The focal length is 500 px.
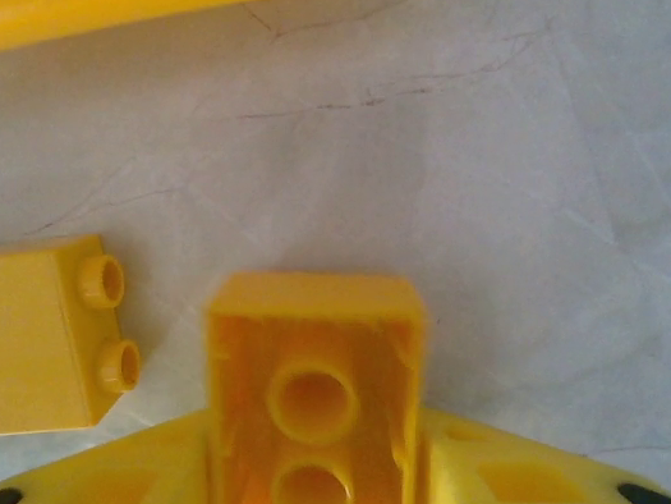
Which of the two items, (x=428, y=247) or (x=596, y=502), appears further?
(x=428, y=247)

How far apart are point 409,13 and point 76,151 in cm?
6.3

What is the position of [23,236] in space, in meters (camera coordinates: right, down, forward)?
(-0.059, -0.003, 0.092)

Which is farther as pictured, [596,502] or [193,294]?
[193,294]

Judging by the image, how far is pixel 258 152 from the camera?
0.088 metres

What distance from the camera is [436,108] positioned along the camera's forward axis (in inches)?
3.40

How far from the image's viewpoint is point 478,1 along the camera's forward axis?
0.270ft

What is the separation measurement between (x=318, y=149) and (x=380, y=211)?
16mm

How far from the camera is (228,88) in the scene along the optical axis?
0.280ft

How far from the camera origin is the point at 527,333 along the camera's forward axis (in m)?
0.095

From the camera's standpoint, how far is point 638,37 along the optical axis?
3.30 inches

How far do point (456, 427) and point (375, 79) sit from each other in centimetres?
5.9

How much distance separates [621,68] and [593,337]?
0.047 meters

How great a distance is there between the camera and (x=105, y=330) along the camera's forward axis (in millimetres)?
87

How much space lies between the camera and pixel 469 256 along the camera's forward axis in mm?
92

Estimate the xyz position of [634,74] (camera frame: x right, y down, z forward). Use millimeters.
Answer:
(49, -29, 85)

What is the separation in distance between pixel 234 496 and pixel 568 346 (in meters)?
0.066

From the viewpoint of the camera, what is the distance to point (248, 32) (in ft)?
0.274

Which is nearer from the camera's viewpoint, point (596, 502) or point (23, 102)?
point (596, 502)

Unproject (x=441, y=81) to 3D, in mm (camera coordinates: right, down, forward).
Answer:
(18, -29, 85)

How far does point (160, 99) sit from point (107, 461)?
5.9 centimetres
